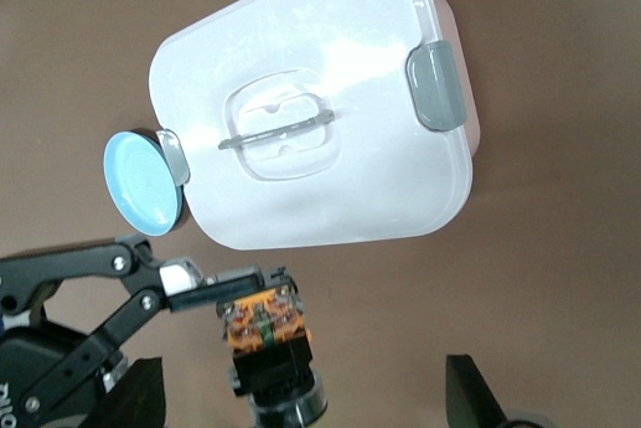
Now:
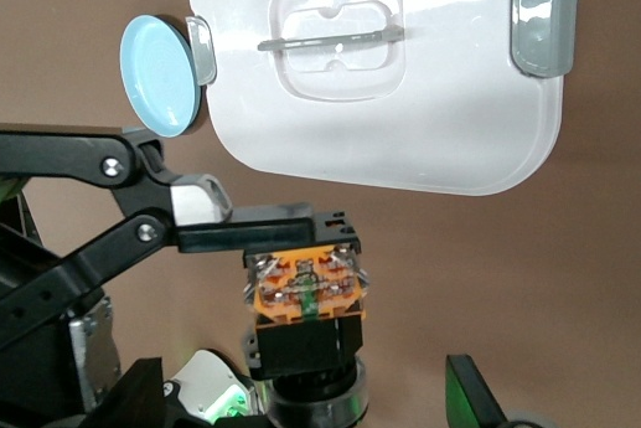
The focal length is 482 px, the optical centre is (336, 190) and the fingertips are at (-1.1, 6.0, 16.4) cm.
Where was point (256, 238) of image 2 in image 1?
[220, 293]
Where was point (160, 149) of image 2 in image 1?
[149, 246]
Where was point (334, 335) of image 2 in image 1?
[289, 353]
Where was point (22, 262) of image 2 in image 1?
[65, 340]
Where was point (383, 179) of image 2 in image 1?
[343, 236]
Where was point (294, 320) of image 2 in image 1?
[258, 347]
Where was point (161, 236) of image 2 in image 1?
[157, 303]
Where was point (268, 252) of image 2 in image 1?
[231, 301]
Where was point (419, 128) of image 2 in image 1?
[362, 189]
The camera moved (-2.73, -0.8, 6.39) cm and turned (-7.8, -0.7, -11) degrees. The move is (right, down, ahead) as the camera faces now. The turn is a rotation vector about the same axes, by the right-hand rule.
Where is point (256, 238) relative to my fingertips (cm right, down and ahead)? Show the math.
Match in image 1: (220, 293)
Lens distortion: small
Corrected for the turn = (220, 293) rotated by (7.8, 0.7, 11) degrees = (217, 203)
Parallax in x = 217 − 256 = -39 px
Pixels from centre = 217 − 336 = -119 px
Depth = (focal length × move right − pixels from centre × move ahead) / parallax = (482 × (-2.73) − (-119) × 6.39) / (-39) = (-1315.86 − (-760.41)) / (-39) = -555.45 / (-39) = 14.2 cm
Right of the camera = (x − centre x) × depth / focal length = (256 − 336) × 14.2 / 482 = -2.4 cm
Down from the camera = (y − centre y) × depth / focal length = (238 − 190) × 14.2 / 482 = 1.4 cm
Offset = (right, down, depth) − fingertips = (-2.4, 1.4, 14.2) − (-1.1, 6.0, 16.4) = (-1.3, -4.6, -2.2) cm
Between the fingers? no
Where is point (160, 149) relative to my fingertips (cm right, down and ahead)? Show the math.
Match in image 1: (149, 246)
Lens distortion: small
Corrected for the turn = (149, 246) rotated by (7.8, 0.7, 11) degrees = (155, 145)
Parallax in x = 155 − 160 = -5 px, too small to triangulate
Depth by eye ≈ 16.2 cm
Right of the camera = (x − centre x) × depth / focal length = (160 − 336) × 16.2 / 482 = -5.9 cm
Down from the camera = (y − centre y) × depth / focal length = (149 − 190) × 16.2 / 482 = -1.4 cm
Offset = (right, down, depth) − fingertips = (-5.9, -1.4, 16.2) − (-1.1, 6.0, 16.4) = (-4.8, -7.4, -0.2) cm
Between the fingers? no
